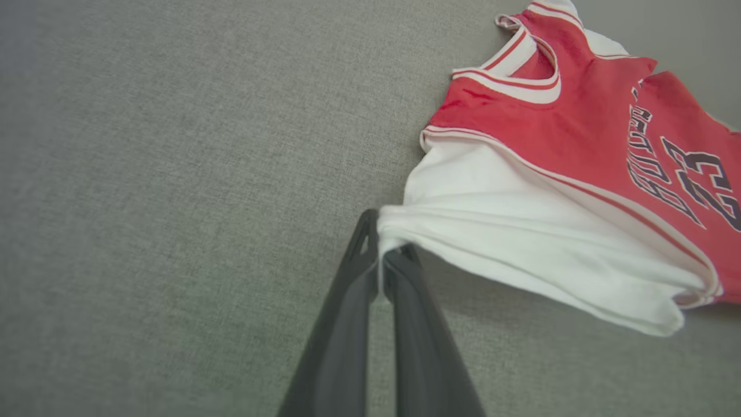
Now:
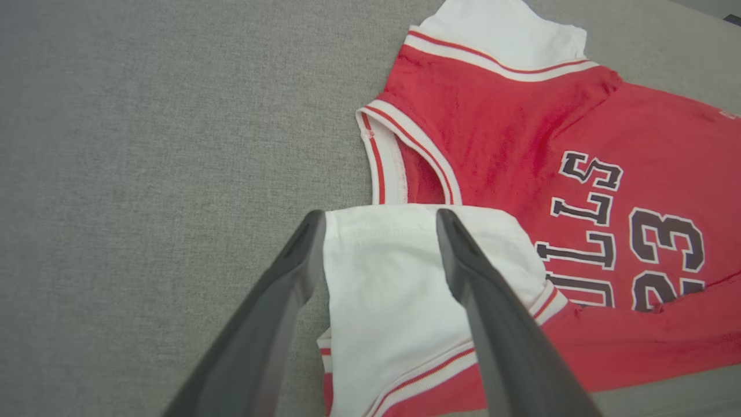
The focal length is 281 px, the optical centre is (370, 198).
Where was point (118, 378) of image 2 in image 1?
[116, 323]
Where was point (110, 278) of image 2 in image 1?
[149, 203]
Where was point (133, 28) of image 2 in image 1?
out of view
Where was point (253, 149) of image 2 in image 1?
[336, 118]
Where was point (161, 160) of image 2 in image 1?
[242, 103]
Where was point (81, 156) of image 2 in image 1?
[161, 79]
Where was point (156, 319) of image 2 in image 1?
[186, 262]
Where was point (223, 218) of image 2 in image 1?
[292, 173]
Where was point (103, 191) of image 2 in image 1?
[173, 116]
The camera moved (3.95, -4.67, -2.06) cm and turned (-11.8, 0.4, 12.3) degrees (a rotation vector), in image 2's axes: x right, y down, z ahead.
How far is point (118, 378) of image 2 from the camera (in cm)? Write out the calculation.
Same point in image 1: (116, 323)
Lens distortion: too large to triangulate
Depth ≈ 14.1 cm
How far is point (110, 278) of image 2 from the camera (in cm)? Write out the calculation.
Same point in image 1: (149, 203)
Lens distortion: too large to triangulate
Depth ≈ 15.0 cm
